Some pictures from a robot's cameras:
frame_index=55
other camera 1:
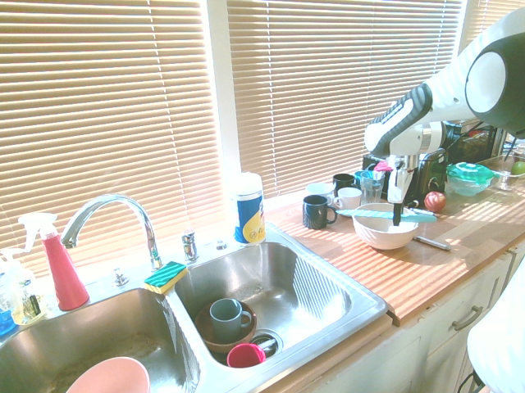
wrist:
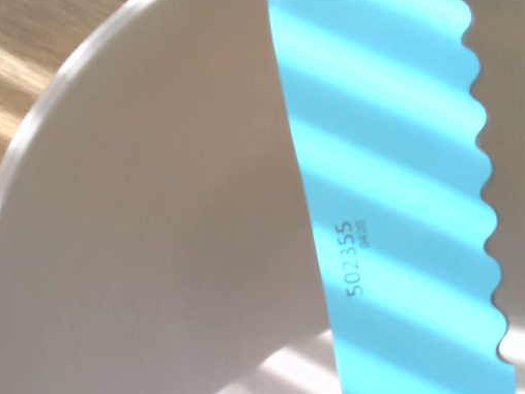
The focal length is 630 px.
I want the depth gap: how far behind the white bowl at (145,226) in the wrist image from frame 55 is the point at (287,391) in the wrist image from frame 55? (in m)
Around 0.030 m
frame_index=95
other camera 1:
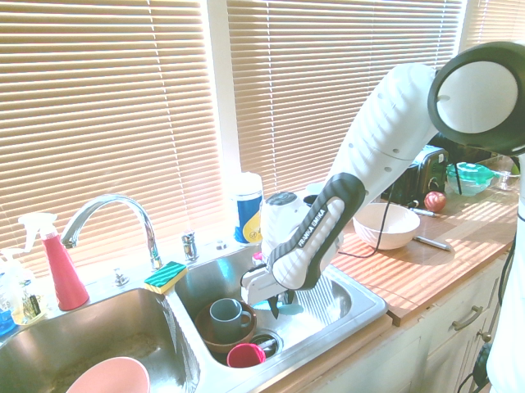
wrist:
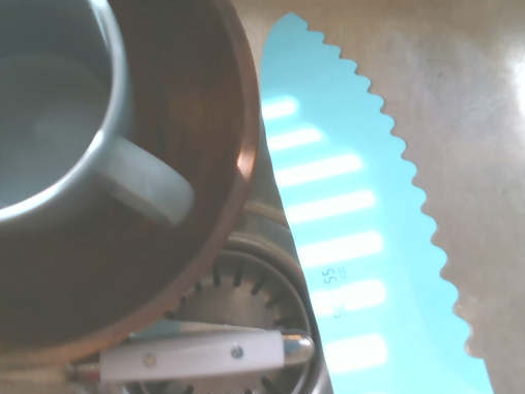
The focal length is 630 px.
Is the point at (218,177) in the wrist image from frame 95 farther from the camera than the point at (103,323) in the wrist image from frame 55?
Yes
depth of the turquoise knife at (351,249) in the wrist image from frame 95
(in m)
Around 0.279 m
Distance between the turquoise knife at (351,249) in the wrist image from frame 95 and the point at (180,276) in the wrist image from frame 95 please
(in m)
Around 0.093 m
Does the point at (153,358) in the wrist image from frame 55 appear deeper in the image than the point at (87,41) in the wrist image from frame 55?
Yes
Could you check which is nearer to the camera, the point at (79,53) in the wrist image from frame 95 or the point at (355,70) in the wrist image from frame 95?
The point at (79,53) in the wrist image from frame 95
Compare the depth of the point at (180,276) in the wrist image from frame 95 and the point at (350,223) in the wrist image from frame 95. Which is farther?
The point at (350,223) in the wrist image from frame 95
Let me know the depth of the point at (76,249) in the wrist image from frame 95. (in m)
Around 0.253 m
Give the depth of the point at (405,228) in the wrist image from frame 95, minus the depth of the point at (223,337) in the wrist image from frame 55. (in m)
0.068 m
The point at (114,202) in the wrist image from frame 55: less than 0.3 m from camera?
Yes
